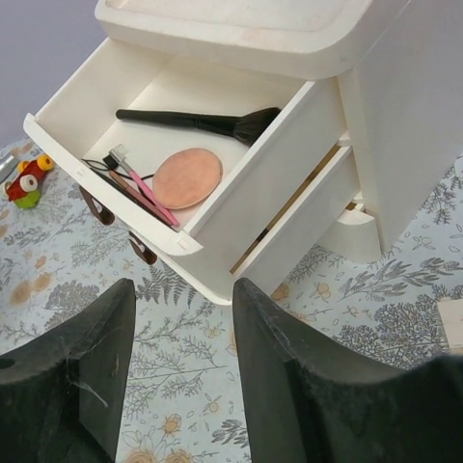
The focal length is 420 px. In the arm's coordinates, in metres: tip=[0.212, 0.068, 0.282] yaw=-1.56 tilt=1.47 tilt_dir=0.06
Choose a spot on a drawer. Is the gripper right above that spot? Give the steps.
Drawer: at (134, 77)
Spot straight below the gripper: (328, 419)
Offset right in the image: about -0.107 m
Offset up in the image: about 0.310 m
Image right, in the arm's axes = (cos(yaw), sin(yaw)) = (cos(-1.56), sin(-1.56)) = (0.011, -1.000)
Image up, in the arm's axes = (-sin(yaw), cos(yaw)) = (1.000, 0.011)
Move = offset right * image right + offset up * image up = -0.107 * (0.011, -1.000) + 0.310 * (1.000, 0.011) = (0.309, 0.110) m
Goal = tip + move = (0.212, 0.068) + (0.309, 0.110) = (0.521, 0.178) m
Length of the move = sqrt(0.309^2 + 0.110^2) = 0.328 m
Lined up (within 0.02 m)? 0.328 >= 0.02, so no
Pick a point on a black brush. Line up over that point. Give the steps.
Black brush: at (245, 127)
Spot straight below the gripper: (328, 419)
Offset right in the image: about 0.003 m
Offset up in the image: about 0.183 m
Image right, in the arm's axes = (cos(yaw), sin(yaw)) = (cos(-1.56), sin(-1.56)) = (0.011, -1.000)
Image up, in the arm's axes = (-sin(yaw), cos(yaw)) = (1.000, 0.011)
Move = offset right * image right + offset up * image up = 0.003 * (0.011, -1.000) + 0.183 * (1.000, 0.011) = (0.183, -0.001) m
Goal = tip + move = (0.212, 0.068) + (0.183, -0.001) = (0.395, 0.067) m
Length of the move = sqrt(0.183^2 + (-0.001)^2) = 0.183 m
Lined up before moving (within 0.02 m)? 0.183 >= 0.02, so no
